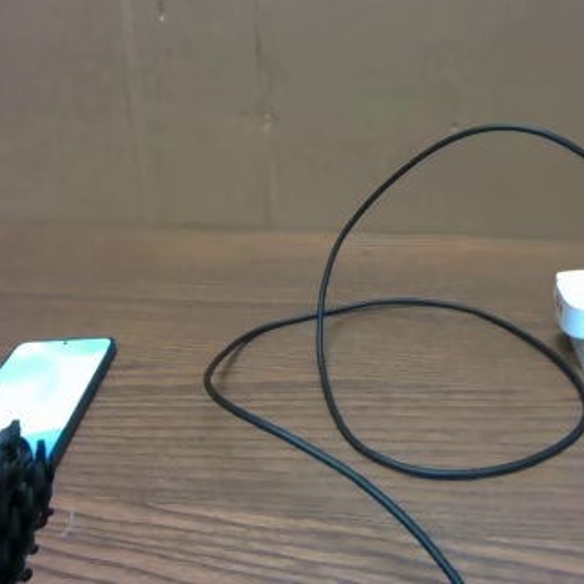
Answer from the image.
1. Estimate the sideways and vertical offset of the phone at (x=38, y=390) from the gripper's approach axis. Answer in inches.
Left by 8.2 inches, then down by 6.9 inches.
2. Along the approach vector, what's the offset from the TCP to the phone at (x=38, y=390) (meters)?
Approx. 0.247 meters.
